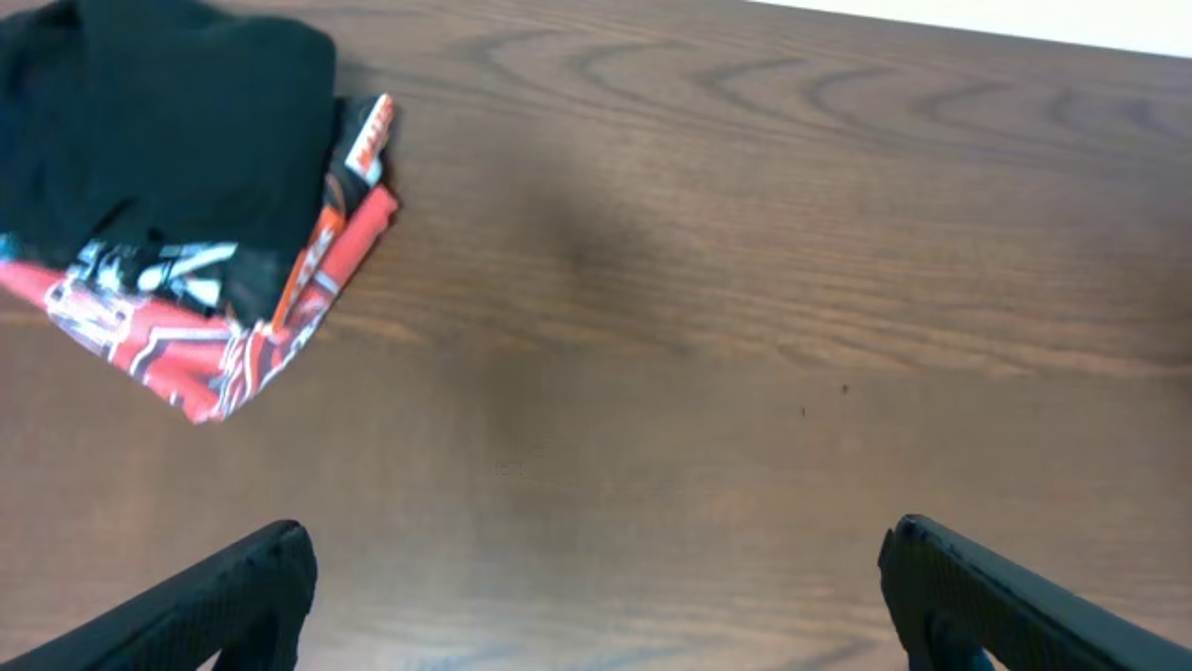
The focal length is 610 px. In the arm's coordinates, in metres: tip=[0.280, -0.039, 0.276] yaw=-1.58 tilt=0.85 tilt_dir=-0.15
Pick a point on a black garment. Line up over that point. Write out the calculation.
Black garment: pixel (168, 103)
Going straight down, the gripper lands at: (523, 573)
Gap right in the image ≈ -0.204 m
Gap up in the image ≈ 0.228 m
Image right, in the arm's axes = (cos(yaw), sin(yaw)) = (cos(-1.58), sin(-1.58)) = (-0.009, -1.000)
Image up, in the arm's axes = (-sin(yaw), cos(yaw)) = (1.000, -0.009)
Move = gap right × image right + gap up × image up = -0.204 × (-0.009, -1.000) + 0.228 × (1.000, -0.009) = (0.230, 0.202) m
Target = tip + move = (0.280, -0.039) + (0.230, 0.202) = (0.510, 0.163) m
Length of the move = √(0.230² + 0.202²) = 0.306 m
Already lined up (within 0.02 m)? 0.306 ≥ 0.02, so no
